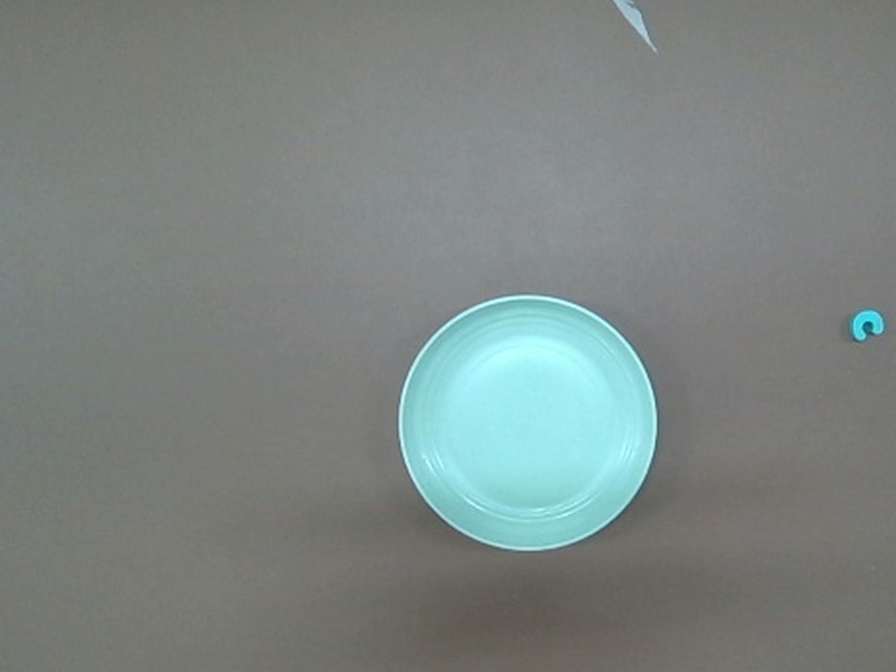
Operator: Let me know whether the green plate exceeds 30 cm in width.
[A] No [B] Yes
Robot: A
Operator: From the camera, how far is the green plate?
[A] 59.0 cm [B] 30.4 cm [C] 114.7 cm
Robot: A
